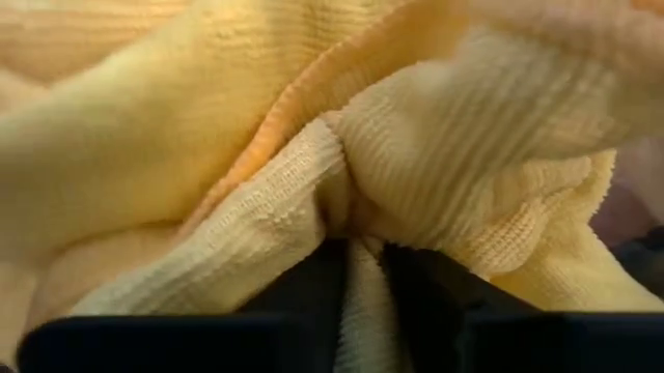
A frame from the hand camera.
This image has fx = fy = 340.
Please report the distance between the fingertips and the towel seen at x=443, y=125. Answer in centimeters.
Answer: 5cm
